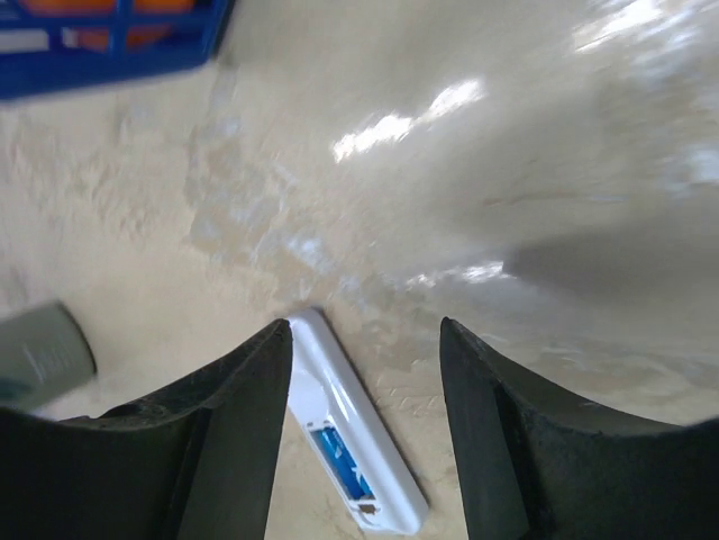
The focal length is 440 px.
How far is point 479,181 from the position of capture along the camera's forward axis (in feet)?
0.53

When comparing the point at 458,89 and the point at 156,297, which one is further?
the point at 156,297

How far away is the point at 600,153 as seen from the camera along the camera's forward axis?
138mm

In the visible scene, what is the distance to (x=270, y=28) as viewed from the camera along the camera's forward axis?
185 mm

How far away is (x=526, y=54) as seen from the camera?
13.9 cm

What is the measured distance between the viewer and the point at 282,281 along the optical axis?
23.6cm

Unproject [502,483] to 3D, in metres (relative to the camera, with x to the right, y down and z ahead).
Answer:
(0.025, 0.039, 0.082)

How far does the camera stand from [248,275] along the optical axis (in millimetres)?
249

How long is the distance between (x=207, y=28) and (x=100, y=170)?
6.29 inches

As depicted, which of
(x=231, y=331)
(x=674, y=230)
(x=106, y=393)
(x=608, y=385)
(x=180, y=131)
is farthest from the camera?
(x=106, y=393)

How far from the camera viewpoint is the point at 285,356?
0.458 ft

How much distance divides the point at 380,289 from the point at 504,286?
0.189 ft

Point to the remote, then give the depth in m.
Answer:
(337, 393), 0.219 m

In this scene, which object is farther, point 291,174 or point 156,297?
point 156,297

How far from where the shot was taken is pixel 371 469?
8.87 inches

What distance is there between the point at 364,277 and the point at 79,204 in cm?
24.8

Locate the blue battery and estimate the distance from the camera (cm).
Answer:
(342, 464), 23.2 cm

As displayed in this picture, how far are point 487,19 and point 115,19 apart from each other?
125mm

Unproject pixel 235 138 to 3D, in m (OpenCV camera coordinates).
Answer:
(-0.066, -0.068, 0.218)
